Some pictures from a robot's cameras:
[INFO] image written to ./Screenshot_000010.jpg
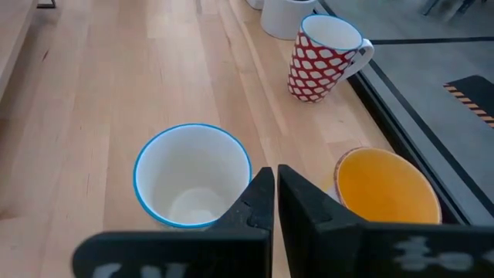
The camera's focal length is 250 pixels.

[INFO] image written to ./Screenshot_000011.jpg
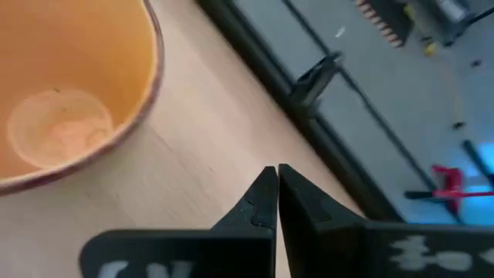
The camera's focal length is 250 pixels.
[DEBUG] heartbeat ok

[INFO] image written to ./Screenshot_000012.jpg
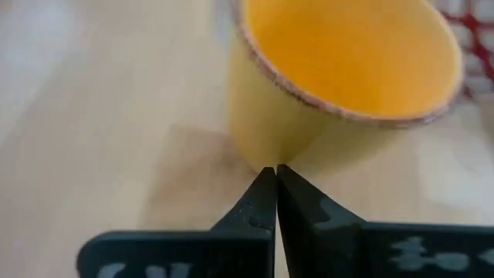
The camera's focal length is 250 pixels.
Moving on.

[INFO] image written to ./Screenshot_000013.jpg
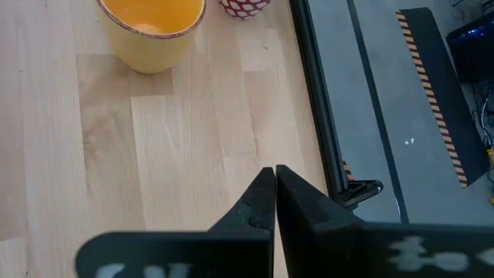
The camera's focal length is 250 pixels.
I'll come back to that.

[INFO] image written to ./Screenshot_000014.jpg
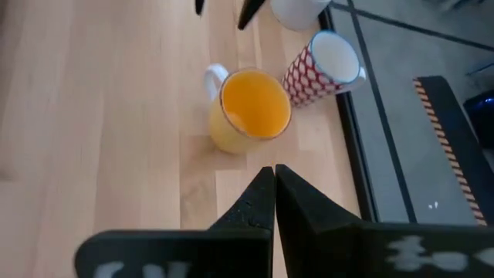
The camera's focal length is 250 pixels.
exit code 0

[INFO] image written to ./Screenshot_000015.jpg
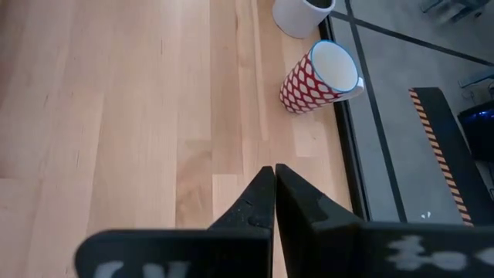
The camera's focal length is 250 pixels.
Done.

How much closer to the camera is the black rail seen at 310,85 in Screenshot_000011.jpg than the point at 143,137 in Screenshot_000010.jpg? 10.5 centimeters.
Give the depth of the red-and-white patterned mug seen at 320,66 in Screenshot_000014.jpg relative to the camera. ~33.4 centimeters.
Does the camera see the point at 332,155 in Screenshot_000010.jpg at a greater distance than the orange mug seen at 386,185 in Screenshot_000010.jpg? Yes.
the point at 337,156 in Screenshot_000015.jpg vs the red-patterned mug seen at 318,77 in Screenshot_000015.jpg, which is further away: The point at 337,156 in Screenshot_000015.jpg.
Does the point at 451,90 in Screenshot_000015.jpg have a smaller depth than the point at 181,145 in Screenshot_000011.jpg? No.
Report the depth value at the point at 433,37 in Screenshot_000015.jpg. ~258.1 centimeters.
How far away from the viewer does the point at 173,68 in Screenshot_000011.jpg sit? ~19.1 centimeters.
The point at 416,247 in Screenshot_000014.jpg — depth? ~3.4 centimeters.
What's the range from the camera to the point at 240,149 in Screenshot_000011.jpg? ~19.6 centimeters.
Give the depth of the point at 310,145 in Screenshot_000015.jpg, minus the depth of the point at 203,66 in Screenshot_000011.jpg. 22.0 centimeters.
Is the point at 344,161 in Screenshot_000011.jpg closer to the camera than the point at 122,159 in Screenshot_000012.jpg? No.
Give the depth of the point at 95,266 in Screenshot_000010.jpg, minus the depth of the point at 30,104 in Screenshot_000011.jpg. -10.7 centimeters.
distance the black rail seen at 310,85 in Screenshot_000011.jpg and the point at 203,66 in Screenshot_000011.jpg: ~8.8 centimeters.
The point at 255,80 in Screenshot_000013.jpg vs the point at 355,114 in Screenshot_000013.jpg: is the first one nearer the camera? Yes.
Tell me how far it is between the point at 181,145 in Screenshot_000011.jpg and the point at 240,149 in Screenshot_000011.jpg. ~4.5 centimeters.
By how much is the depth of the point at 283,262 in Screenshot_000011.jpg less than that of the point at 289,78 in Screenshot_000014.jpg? 20.4 centimeters.
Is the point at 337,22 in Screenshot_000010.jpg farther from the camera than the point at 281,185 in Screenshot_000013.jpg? Yes.
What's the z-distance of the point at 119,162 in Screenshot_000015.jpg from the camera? ~29.8 centimeters.
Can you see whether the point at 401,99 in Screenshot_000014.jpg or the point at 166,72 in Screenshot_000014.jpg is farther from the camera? The point at 401,99 in Screenshot_000014.jpg.
